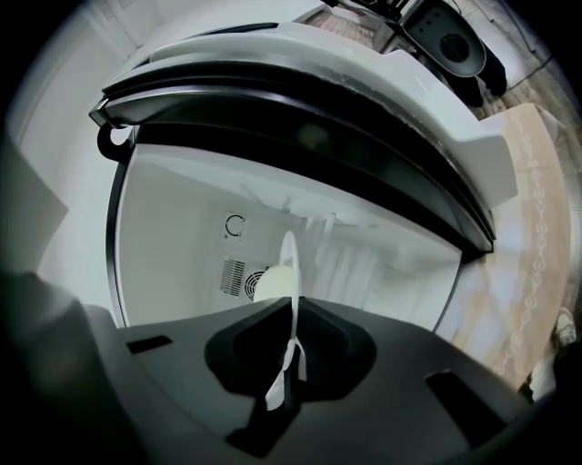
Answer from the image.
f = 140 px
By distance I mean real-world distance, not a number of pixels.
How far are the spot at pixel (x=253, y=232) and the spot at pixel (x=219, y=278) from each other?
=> Estimated: 13.2 cm.
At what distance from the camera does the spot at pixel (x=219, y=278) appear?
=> Somewhere near 28.1 cm.
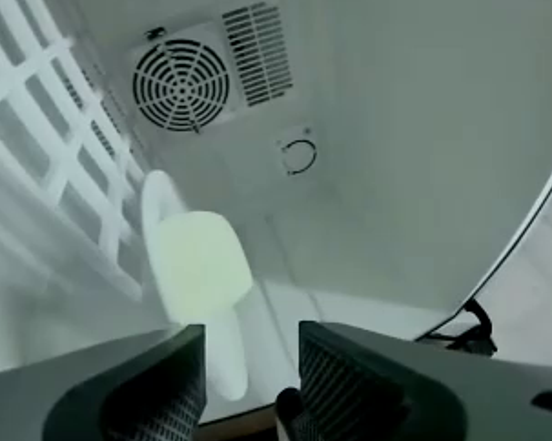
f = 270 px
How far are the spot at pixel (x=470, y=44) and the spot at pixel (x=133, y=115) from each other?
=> Estimated: 23.4 cm.
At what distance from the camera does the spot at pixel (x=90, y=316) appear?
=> Somewhere near 26.7 cm.
